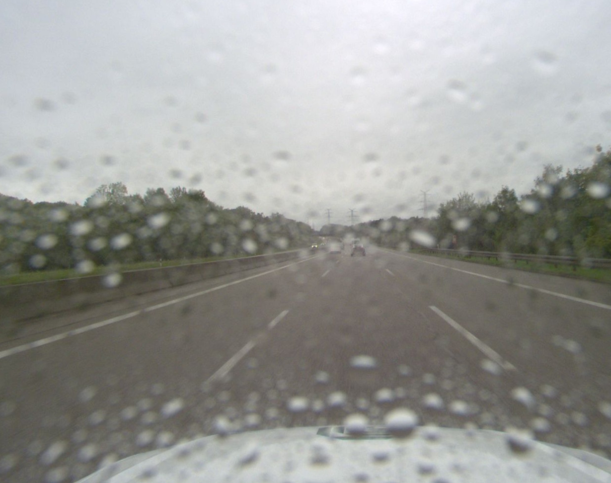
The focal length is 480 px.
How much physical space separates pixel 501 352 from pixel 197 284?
53.0ft

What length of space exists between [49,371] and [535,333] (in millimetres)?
7202

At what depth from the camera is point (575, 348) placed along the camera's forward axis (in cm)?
650

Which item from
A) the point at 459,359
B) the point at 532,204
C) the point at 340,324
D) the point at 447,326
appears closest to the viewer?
the point at 459,359

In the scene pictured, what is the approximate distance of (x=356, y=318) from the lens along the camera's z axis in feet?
33.2

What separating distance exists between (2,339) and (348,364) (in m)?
6.38

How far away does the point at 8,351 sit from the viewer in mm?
7798

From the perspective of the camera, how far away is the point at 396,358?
251 inches

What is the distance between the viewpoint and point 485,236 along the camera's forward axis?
169 ft

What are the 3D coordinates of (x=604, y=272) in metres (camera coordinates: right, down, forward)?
(13.14, 1.33, 19.92)

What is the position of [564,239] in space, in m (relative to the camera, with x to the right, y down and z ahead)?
(15.81, -0.11, 27.95)

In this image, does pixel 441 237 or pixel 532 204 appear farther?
pixel 441 237

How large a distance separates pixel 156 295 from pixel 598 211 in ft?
78.8

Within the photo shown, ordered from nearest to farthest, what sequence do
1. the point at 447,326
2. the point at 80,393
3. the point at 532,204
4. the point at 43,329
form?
the point at 80,393 → the point at 447,326 → the point at 43,329 → the point at 532,204

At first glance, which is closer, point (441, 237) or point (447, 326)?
point (447, 326)

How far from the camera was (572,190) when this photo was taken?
37.9 meters

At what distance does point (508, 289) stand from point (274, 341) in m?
10.1

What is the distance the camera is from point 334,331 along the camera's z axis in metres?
8.56

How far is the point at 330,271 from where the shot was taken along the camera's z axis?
96.0ft

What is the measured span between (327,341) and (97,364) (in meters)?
3.30

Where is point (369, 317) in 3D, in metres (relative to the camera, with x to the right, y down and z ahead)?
(1.39, 1.59, 10.11)

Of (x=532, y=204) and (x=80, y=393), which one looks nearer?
(x=80, y=393)

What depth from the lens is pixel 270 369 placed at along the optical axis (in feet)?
20.0
